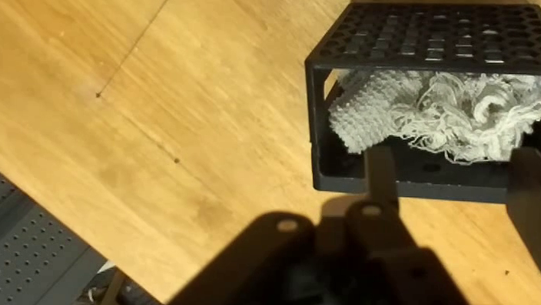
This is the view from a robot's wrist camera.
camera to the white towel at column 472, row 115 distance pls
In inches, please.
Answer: 11 inches
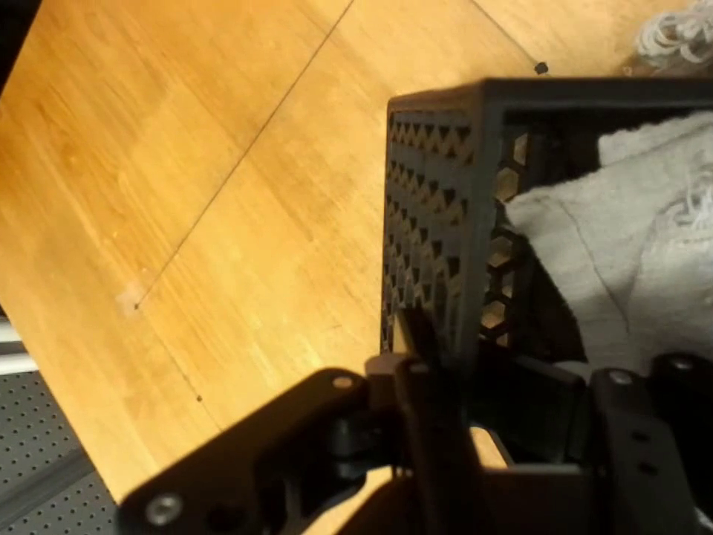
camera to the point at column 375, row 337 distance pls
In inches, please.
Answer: 13 inches
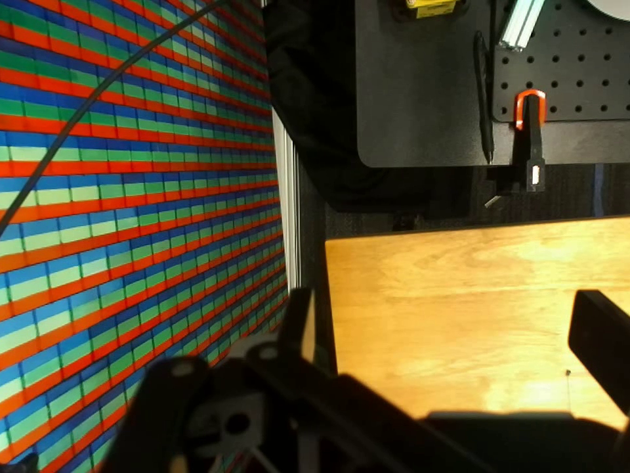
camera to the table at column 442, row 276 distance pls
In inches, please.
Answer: 18 inches
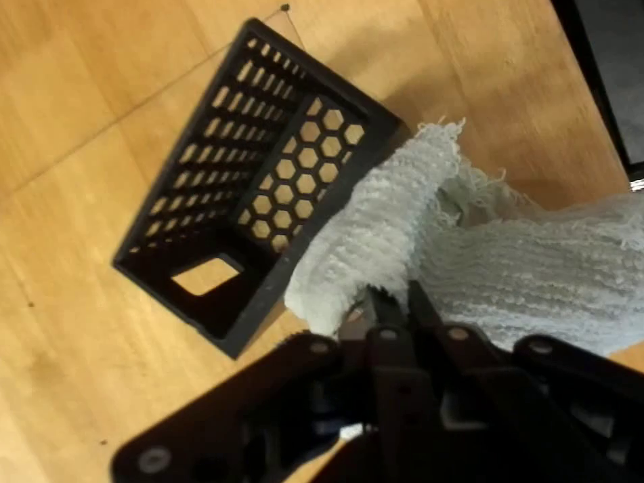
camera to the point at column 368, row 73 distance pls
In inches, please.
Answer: 13 inches
